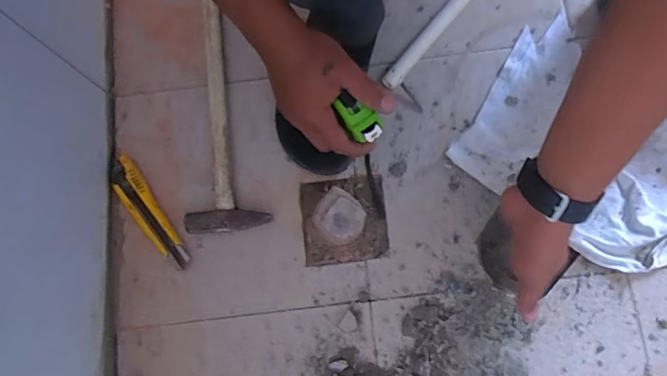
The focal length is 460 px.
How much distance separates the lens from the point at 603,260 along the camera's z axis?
507 mm

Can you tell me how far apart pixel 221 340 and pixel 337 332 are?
13.8 cm

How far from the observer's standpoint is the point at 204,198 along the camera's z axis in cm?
58.2

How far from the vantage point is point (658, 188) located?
525mm

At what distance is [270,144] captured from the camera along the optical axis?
23.55 inches

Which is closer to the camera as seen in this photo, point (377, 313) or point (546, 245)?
point (546, 245)

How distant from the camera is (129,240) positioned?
1.955ft

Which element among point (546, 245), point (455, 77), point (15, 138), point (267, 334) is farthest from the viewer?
point (455, 77)

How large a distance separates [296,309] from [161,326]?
161mm

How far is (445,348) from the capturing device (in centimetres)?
50.5

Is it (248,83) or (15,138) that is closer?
(15,138)

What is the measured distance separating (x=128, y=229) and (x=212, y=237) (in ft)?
0.360

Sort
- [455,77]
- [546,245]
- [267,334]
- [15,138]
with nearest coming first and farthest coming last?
[546,245]
[15,138]
[267,334]
[455,77]

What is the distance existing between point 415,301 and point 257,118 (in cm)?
30.3

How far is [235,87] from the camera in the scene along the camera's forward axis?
0.619m

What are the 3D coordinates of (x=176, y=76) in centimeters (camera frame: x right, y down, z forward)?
(-20.6, -14.7, 64.0)

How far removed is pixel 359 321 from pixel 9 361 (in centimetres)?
33.6

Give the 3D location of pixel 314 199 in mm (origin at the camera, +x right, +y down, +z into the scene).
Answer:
(-22, 15, 583)

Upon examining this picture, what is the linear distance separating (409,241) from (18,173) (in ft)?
1.353

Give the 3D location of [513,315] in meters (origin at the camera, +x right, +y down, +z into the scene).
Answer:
(0.205, 0.145, 0.507)

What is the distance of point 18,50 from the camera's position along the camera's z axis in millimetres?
485

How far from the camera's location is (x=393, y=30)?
62.2 centimetres
